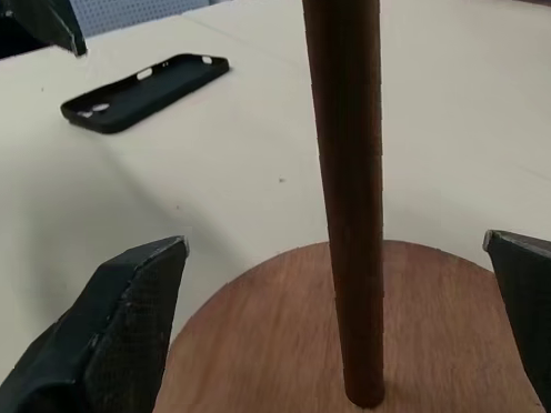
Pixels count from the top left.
closer to camera: the surface at (x=70, y=316) or the surface at (x=97, y=191)? -> The surface at (x=70, y=316).
How far away does the surface at (x=336, y=27) sit from the point where this was shot? Round it. -> About 6 cm.
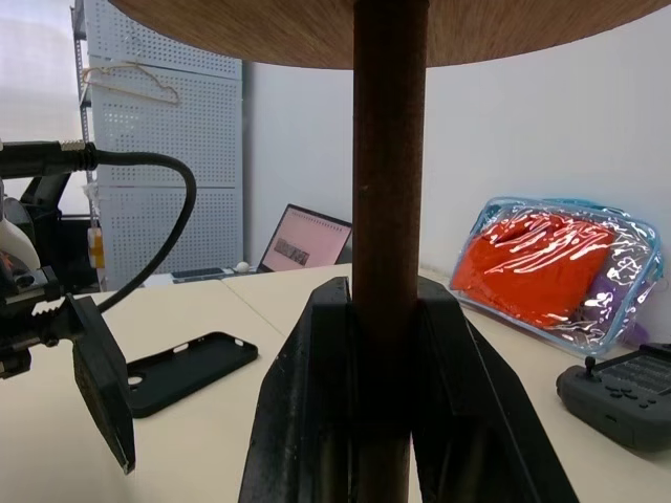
closer to camera: the surface at (x=228, y=300) or the surface at (x=628, y=371)? -> The surface at (x=628, y=371).
How far away does the surface at (x=218, y=45) sit from the point where this was shot? Round it. -> About 11 cm.
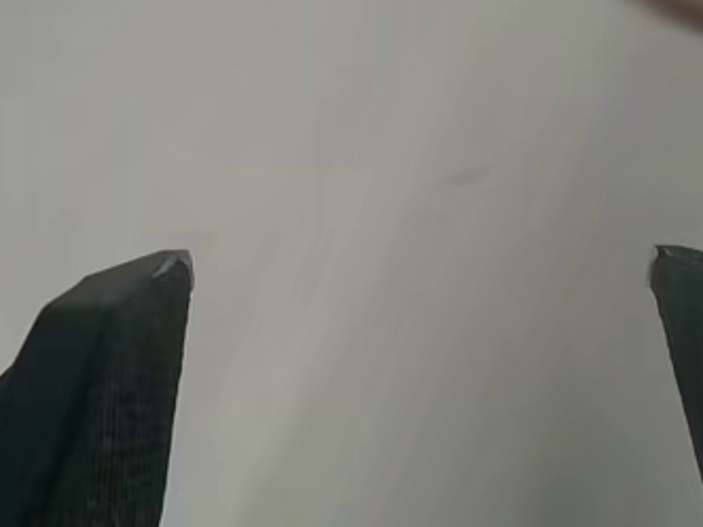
closer to camera: the surface at (x=75, y=314) or the surface at (x=608, y=7)? -> The surface at (x=75, y=314).
How far away does the surface at (x=115, y=333) sit from the point where this was shot? Round it. -> About 8 cm.
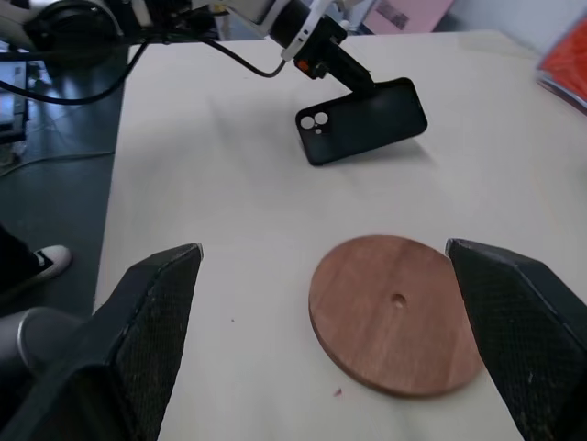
closer to camera: the surface at (x=282, y=327) or the surface at (x=137, y=292)? -> The surface at (x=137, y=292).
How far away does the surface at (x=171, y=344) sit from the point where this was shot? Round it. -> About 8 cm.
